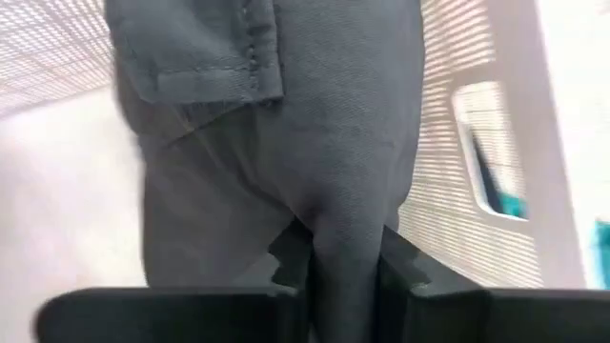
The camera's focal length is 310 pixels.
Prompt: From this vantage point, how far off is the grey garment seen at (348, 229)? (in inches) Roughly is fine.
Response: 3

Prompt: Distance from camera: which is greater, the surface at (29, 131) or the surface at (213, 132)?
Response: surface at (29, 131)

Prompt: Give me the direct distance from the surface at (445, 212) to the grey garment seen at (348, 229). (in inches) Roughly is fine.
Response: 7

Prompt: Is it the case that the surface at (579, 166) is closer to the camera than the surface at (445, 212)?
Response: Yes.

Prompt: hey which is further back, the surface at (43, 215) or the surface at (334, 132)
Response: surface at (43, 215)

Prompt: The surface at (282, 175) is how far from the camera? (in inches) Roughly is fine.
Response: 3

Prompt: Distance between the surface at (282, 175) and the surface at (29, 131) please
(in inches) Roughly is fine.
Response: 10

